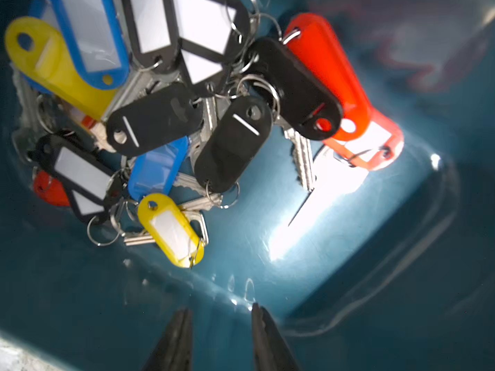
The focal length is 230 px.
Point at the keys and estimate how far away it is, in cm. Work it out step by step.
Position in the image: (169, 115)
Edge pixels: (108, 143), (192, 103)
Size in the image = √((192 - 108)² + (143 - 103)²) = 93 px
True size ≈ 4.4 cm
Depth = focal length · true size / size in the image = 230 · 4.4 / 93 = 10.9 cm
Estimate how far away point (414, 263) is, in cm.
12.0
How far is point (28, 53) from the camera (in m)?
0.093
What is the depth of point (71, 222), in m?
0.139
